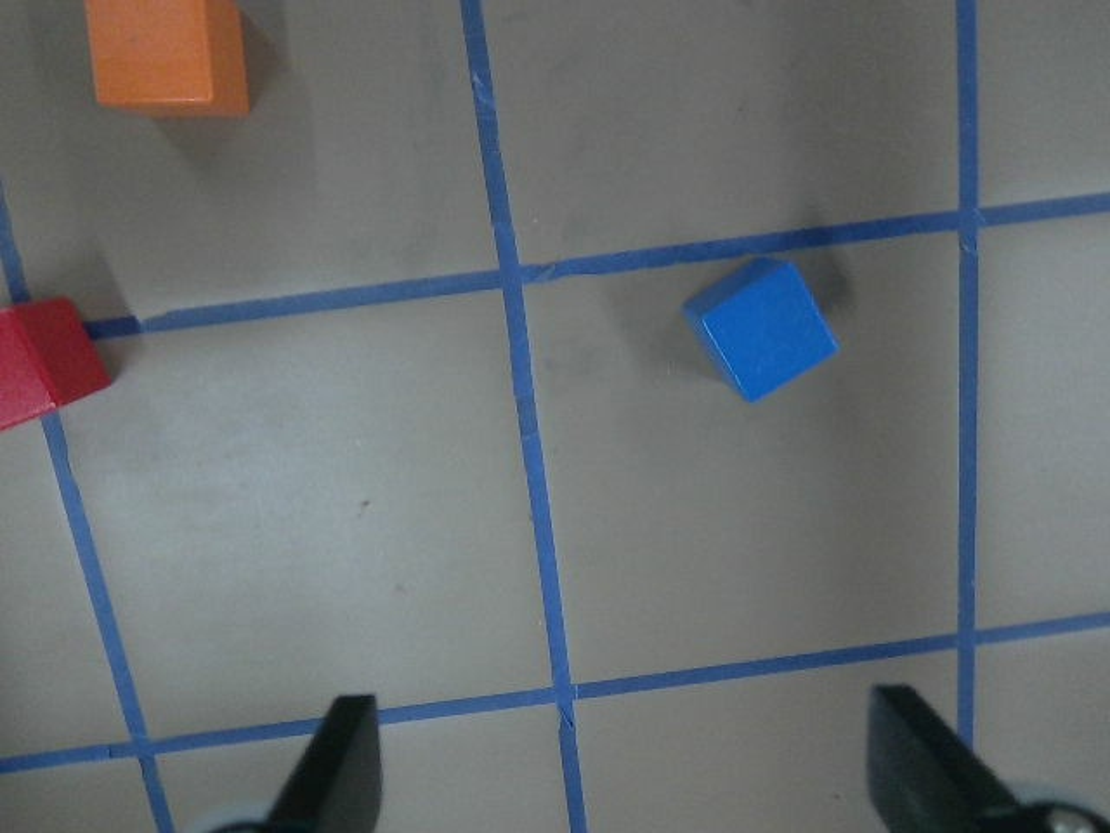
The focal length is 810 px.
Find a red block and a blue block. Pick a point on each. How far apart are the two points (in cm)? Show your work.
Red block: at (52, 368), depth ≈ 37.1 cm
Blue block: at (760, 325), depth ≈ 37.3 cm
Offset across the image ≈ 32.7 cm
Depth offset = 37.3 - 37.1 = 0.2 cm
Distance = √(offset across the image² + depth offset²) = √(32.7² + 0.2²) = 32.7 cm
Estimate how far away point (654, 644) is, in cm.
46.4
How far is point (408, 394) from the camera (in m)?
0.424
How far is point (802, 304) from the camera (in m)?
0.371
